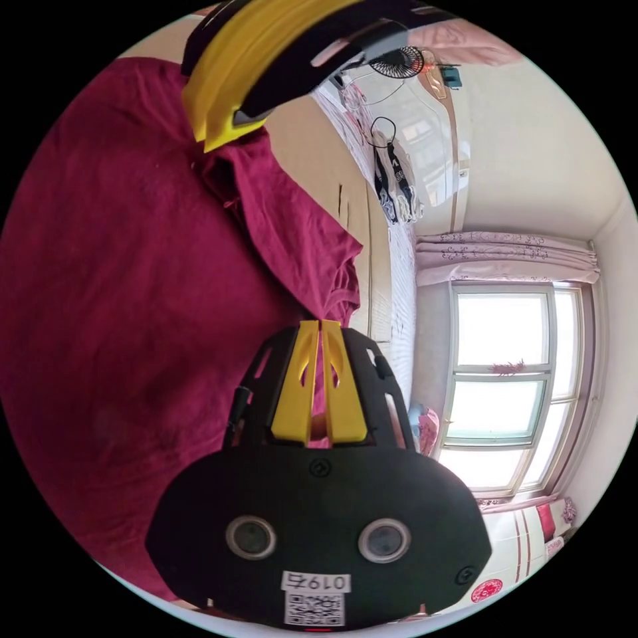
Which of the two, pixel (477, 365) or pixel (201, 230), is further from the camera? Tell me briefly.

Pixel (477, 365), it's more distant.

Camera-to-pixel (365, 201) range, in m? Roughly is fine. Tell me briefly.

Pixel (365, 201) sits about 0.5 m away.

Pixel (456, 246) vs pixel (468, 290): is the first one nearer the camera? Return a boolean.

True

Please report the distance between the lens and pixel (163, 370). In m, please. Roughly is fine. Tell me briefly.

It's about 0.1 m away.

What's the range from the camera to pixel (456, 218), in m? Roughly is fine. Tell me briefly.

Around 1.6 m.

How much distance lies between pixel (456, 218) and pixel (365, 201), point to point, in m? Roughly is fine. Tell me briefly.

~1.9 m

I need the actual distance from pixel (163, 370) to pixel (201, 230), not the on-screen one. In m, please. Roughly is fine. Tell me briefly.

About 0.1 m.

